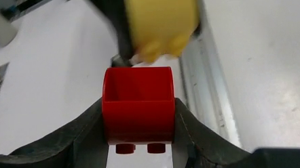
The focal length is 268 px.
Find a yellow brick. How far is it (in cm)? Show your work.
Position in the image: (162, 19)
Opposite edges: (130, 29), (198, 14)
Size in pixels = sqrt((198 - 130)^2 + (29 - 14)^2) = 70 px
Physical size: about 3.5 cm
Depth = focal length * physical size / size in pixels = 268 * 3.5 / 70 = 13.4 cm
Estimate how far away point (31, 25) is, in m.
0.847
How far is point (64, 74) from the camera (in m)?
0.623
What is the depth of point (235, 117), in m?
0.377
